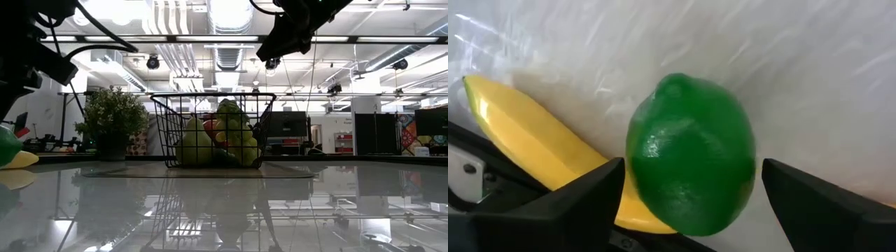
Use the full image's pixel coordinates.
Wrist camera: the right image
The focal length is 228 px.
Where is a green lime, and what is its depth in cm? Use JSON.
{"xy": [689, 165], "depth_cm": 9.7}
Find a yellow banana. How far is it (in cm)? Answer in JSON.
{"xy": [525, 133], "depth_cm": 13.8}
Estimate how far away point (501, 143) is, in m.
0.139
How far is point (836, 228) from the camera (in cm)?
6.4
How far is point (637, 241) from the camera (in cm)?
18.3
